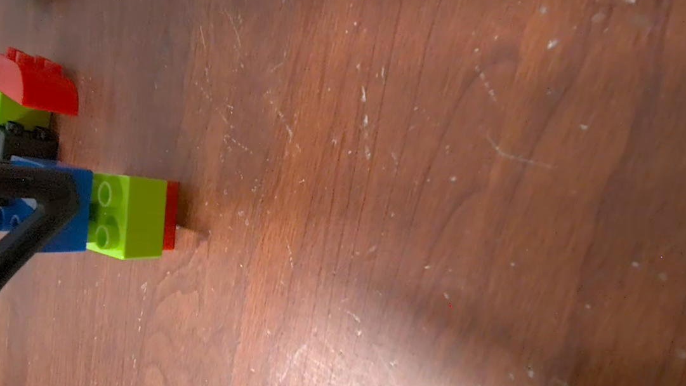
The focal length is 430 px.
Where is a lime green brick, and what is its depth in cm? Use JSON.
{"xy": [125, 200], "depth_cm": 17.3}
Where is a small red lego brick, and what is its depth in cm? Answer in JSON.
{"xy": [28, 79], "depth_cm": 24.0}
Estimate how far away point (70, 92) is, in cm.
25.5
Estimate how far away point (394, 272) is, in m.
0.14
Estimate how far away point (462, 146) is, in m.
0.13
